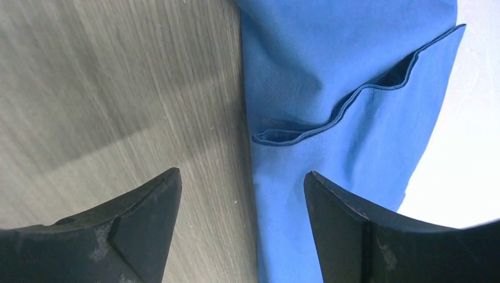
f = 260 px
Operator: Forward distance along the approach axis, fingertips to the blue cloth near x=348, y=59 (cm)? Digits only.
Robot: 6.7
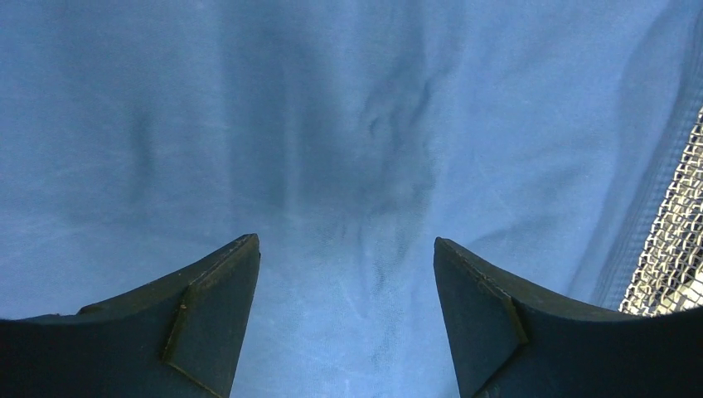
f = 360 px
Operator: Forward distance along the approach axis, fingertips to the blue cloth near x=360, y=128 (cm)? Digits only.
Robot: 4.3
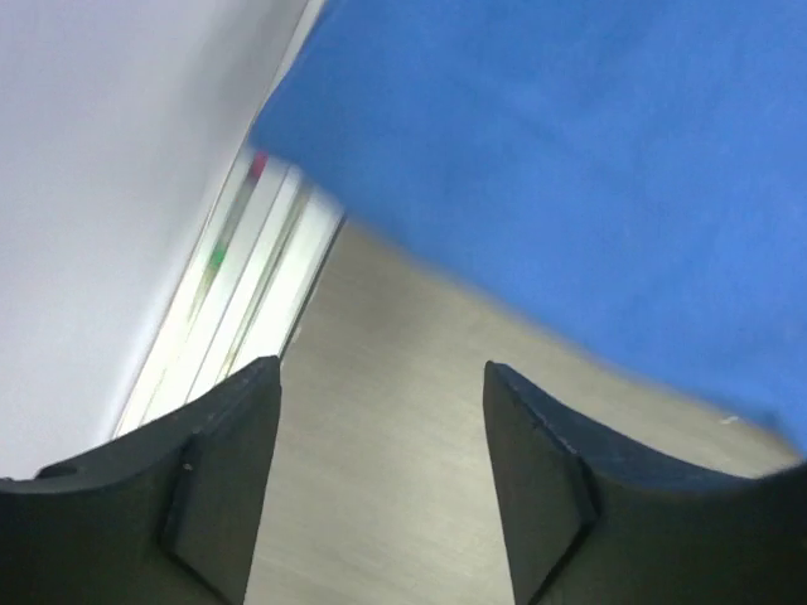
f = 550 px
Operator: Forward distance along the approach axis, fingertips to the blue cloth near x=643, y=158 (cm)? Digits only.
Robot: 16.6
